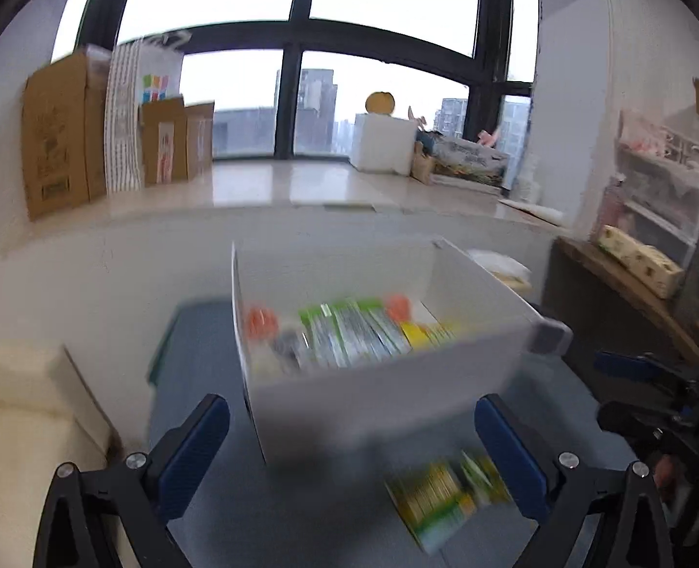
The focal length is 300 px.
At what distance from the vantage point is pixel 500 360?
0.268m

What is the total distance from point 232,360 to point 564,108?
103.9 centimetres

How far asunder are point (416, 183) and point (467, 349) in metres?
0.656

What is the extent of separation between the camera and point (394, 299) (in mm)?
441

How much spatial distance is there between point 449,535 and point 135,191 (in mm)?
822

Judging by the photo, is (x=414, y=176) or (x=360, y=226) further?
(x=414, y=176)

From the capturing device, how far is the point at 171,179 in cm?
60.9

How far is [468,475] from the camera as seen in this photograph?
0.224 metres

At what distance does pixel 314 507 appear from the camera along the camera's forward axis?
0.634ft

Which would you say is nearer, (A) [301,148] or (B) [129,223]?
(B) [129,223]

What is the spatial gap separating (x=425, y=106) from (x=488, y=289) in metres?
0.938

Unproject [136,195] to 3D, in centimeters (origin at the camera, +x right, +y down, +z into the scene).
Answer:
(-46.5, -20.6, 51.5)

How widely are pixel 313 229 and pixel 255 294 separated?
17.7cm

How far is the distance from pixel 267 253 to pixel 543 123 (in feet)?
3.030

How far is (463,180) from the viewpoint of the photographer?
2.792 ft

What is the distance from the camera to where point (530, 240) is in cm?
63.9

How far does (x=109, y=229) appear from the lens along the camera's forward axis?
384 mm

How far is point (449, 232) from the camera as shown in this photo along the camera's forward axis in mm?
568

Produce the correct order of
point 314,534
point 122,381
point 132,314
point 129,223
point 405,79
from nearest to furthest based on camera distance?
1. point 314,534
2. point 129,223
3. point 132,314
4. point 122,381
5. point 405,79

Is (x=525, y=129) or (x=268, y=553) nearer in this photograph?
(x=268, y=553)

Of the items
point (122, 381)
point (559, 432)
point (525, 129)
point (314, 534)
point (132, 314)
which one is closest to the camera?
point (314, 534)

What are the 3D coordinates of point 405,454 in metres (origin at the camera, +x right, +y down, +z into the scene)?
(0.054, 0.161, 0.248)

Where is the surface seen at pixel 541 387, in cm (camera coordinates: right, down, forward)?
(26.8, 13.8, 33.5)
